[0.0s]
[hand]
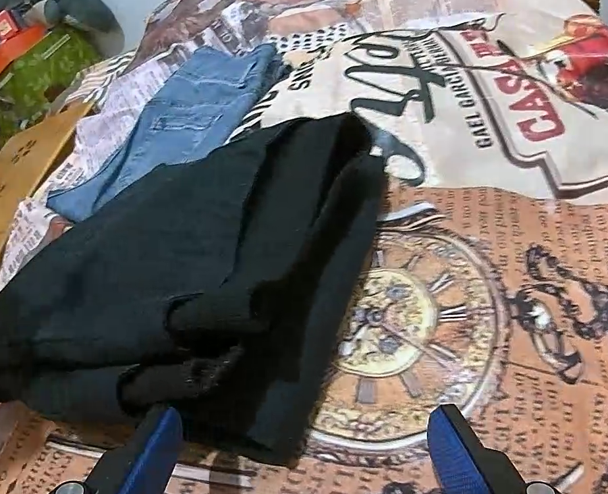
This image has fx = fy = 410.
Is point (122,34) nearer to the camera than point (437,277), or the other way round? point (437,277)
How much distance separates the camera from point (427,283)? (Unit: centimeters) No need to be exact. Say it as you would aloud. nineteen centimetres
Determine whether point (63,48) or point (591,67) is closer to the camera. point (591,67)
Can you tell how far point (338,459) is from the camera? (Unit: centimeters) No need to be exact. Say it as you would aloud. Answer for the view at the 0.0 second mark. thirteen centimetres
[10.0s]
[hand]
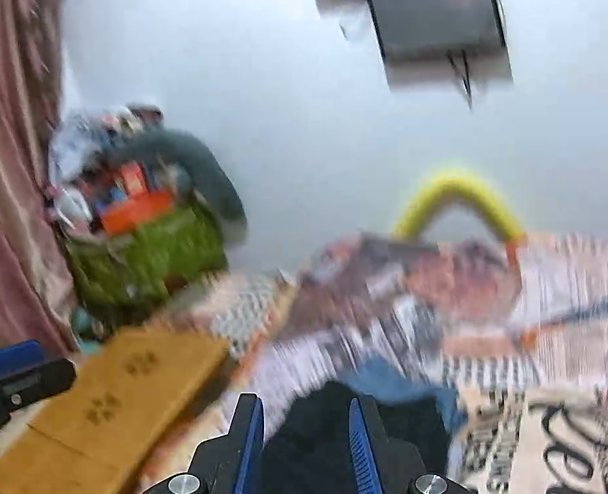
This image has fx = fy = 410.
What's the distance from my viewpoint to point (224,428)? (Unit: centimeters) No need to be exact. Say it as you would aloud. fifty-one centimetres
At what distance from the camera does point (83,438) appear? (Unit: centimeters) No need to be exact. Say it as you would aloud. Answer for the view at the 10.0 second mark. fifty-seven centimetres
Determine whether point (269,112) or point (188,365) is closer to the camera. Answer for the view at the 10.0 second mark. point (188,365)
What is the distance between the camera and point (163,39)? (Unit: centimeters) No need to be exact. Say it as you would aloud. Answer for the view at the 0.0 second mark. sixty-two centimetres
